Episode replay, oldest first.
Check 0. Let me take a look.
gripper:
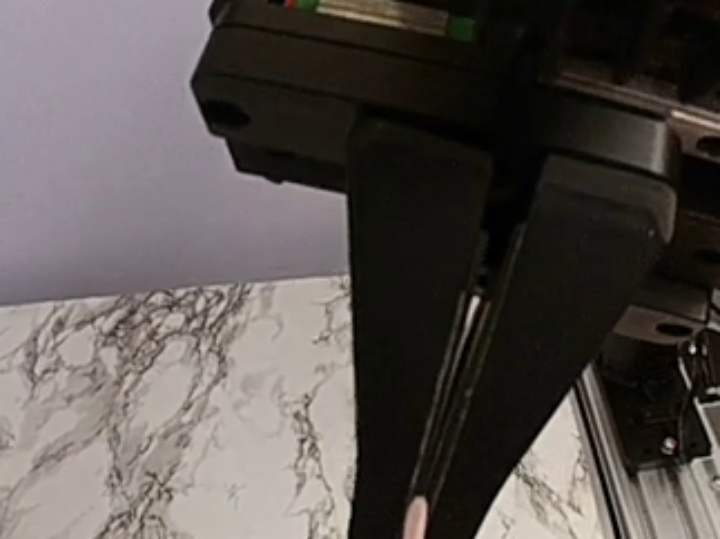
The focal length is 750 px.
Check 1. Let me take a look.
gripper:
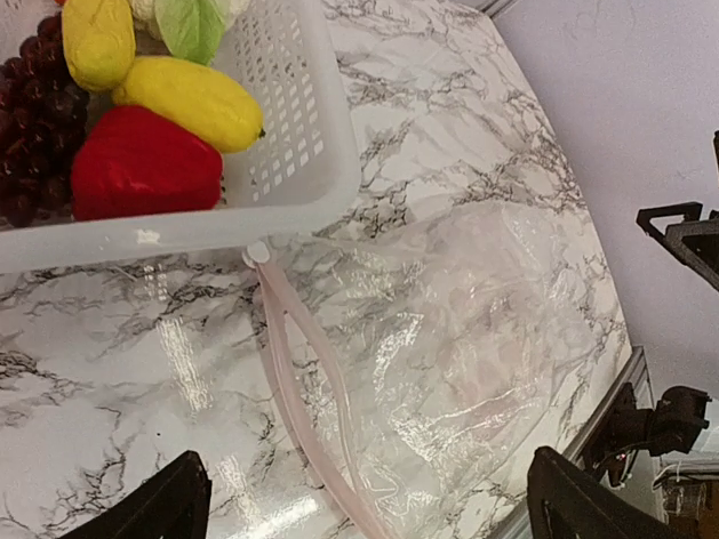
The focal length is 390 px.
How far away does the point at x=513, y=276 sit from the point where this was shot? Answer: 41.8 centimetres
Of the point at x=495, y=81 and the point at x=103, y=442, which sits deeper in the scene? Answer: the point at x=495, y=81
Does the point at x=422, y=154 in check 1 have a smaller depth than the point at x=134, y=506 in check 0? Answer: yes
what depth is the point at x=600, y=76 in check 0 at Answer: 9.9 centimetres
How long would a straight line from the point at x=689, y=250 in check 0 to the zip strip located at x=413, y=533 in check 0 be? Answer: 7.2 centimetres
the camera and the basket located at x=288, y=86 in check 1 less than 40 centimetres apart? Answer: yes
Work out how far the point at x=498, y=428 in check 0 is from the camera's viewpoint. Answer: 9.7 centimetres
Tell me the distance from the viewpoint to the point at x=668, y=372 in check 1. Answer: 54.0 centimetres
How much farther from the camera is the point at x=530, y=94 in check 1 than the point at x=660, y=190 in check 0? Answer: 50.2 centimetres
